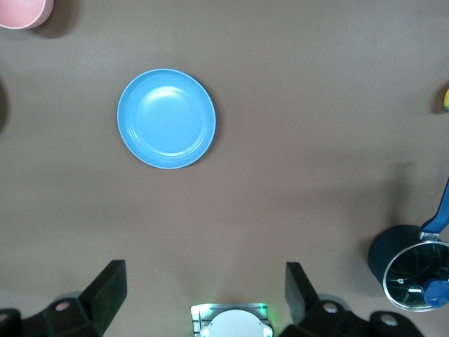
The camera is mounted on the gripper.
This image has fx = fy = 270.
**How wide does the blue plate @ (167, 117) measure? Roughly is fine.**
It measures about 20 centimetres.

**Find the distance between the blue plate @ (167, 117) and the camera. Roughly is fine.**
I'd estimate 56 centimetres.

